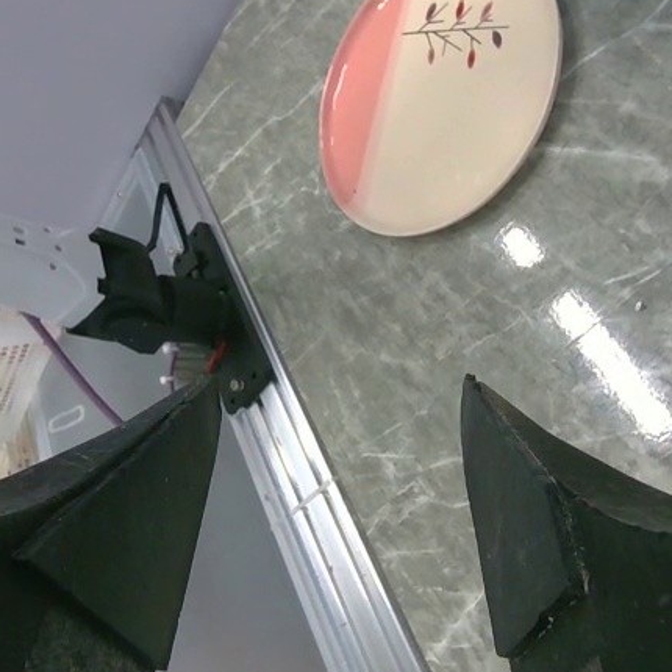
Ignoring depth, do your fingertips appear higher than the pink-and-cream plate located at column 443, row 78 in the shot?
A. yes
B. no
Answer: B.
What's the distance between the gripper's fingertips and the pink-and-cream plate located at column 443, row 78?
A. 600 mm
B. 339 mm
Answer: B.
